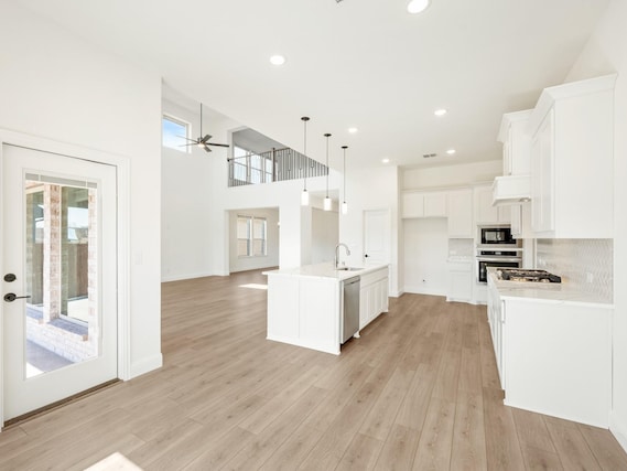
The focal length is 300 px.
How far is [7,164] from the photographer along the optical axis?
2.10 m

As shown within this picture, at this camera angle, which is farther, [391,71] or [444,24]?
[391,71]

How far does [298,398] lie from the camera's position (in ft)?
8.53

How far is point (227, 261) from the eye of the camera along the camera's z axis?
10.3 m

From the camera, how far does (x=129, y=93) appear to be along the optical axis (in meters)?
2.83

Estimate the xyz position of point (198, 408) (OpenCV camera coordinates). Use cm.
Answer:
(-93, 141, 239)

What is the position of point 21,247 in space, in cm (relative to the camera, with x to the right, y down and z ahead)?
(-223, 9, 219)

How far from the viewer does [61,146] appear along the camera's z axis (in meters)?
2.36

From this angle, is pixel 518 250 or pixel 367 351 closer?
pixel 367 351

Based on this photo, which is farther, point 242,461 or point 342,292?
point 342,292

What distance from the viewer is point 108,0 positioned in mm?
2084

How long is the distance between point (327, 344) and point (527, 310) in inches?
81.7

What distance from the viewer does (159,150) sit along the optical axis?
3097 millimetres

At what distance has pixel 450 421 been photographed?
235 cm

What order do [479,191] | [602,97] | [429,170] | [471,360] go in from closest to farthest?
1. [602,97]
2. [471,360]
3. [479,191]
4. [429,170]

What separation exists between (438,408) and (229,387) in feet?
5.96

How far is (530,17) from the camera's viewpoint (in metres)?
2.36

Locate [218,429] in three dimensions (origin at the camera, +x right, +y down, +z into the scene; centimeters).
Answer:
(-69, 140, 213)

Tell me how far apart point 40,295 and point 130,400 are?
114cm

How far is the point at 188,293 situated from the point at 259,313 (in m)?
2.60

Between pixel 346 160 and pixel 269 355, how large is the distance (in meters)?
4.55

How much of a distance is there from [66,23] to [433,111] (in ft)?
13.2

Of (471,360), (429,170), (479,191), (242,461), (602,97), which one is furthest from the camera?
(429,170)
